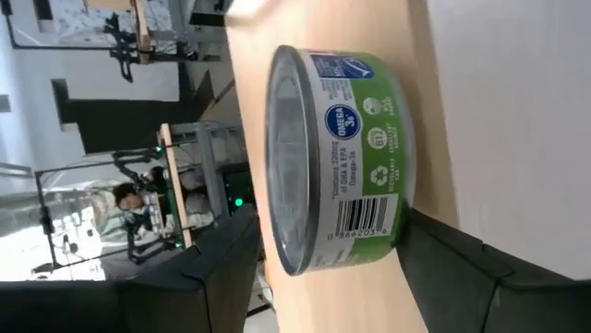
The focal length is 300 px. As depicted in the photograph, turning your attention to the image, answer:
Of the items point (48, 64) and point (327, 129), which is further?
point (48, 64)

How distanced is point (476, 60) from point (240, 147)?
114.51 inches

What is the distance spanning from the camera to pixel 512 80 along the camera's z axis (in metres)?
0.21

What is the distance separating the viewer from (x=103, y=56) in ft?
10.17

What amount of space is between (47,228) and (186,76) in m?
2.11

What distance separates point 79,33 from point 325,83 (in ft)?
12.68

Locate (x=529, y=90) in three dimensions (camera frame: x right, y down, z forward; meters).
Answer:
(0.160, -0.055, 0.205)

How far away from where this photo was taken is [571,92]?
187 mm

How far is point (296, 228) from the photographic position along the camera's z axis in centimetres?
10.5

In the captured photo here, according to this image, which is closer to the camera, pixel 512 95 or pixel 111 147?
pixel 512 95

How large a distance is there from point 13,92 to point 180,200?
1.96m

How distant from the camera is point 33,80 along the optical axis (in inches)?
113.58

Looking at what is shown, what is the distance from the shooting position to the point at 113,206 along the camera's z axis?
3.10 m

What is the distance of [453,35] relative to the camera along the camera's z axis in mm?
245

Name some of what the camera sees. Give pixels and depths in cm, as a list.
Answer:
- green label [355,158]: 8.8 cm

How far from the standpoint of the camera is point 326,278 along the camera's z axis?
19.3 centimetres

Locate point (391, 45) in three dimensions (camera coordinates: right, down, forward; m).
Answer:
(0.037, -0.049, 0.119)

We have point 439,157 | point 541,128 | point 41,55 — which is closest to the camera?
point 439,157
